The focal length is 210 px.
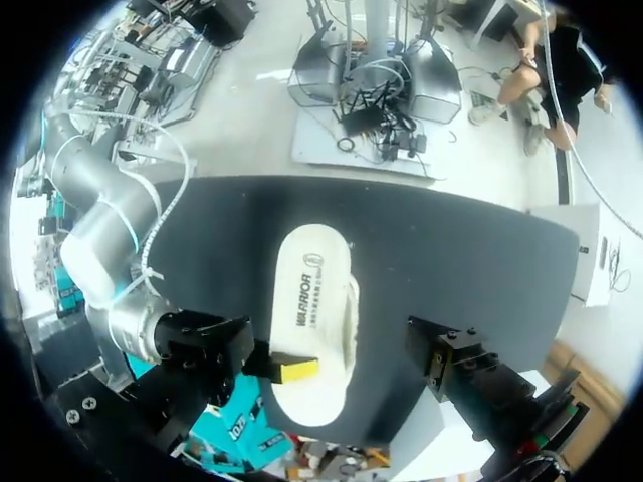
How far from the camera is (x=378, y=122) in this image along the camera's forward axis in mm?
867

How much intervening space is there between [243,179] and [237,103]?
3.942 ft

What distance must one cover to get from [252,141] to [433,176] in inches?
40.46

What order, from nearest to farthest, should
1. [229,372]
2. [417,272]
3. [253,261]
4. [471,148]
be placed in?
[229,372], [417,272], [253,261], [471,148]

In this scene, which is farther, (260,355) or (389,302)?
(389,302)

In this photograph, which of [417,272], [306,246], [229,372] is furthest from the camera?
[417,272]

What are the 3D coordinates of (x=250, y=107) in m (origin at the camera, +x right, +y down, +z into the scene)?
(-0.497, -0.902, 1.087)

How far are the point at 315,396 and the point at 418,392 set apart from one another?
307mm

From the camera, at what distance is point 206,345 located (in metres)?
0.062

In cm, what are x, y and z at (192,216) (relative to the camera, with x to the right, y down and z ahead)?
(-30.4, -7.0, 40.4)

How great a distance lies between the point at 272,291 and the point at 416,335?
332 millimetres

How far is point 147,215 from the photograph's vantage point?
17.37 inches

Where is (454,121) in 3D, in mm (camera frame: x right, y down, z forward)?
(719, -718, 884)

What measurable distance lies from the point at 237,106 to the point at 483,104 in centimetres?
158.4

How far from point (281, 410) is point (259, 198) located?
525 millimetres

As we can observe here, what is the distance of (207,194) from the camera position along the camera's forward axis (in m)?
0.390

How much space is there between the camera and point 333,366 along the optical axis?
193 mm

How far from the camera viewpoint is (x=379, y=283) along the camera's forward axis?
34.7cm

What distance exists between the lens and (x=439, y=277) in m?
0.326

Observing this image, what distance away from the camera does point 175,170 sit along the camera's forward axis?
1.154m

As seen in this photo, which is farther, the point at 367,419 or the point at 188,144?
the point at 188,144

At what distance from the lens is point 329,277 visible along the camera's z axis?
0.186 m

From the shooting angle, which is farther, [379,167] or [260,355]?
[379,167]
